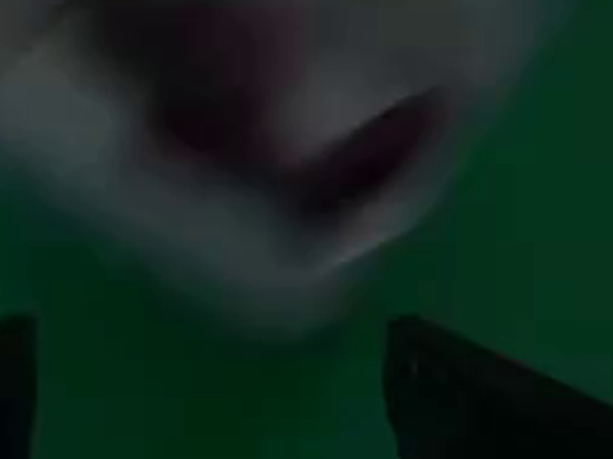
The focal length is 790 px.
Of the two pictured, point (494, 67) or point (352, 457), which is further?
point (494, 67)

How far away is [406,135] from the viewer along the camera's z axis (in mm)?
310

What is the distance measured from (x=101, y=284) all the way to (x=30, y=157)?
0.202 feet

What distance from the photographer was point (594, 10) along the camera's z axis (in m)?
0.372

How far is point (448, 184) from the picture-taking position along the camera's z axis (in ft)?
1.055

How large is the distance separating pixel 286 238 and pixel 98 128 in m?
0.088

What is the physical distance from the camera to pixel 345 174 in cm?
29.6

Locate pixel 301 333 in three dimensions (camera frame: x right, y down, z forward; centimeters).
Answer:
(-0.3, 3.7, 28.5)

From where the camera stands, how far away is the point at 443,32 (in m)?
0.332

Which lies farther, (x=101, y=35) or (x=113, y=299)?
(x=101, y=35)

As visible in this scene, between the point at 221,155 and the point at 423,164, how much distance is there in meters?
0.078

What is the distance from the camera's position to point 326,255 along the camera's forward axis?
0.932ft

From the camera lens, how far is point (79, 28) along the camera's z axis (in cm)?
32.8

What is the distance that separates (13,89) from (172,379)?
0.139 m

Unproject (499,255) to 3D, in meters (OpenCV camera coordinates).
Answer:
(0.068, 0.009, 0.309)

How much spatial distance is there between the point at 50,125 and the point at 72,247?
0.174 feet

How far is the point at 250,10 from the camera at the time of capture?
0.314 metres

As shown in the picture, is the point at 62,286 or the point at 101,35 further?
the point at 101,35

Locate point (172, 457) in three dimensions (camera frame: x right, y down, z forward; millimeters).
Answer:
(-45, 75, 259)

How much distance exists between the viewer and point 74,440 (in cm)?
25.7

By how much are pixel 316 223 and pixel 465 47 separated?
4.07 inches
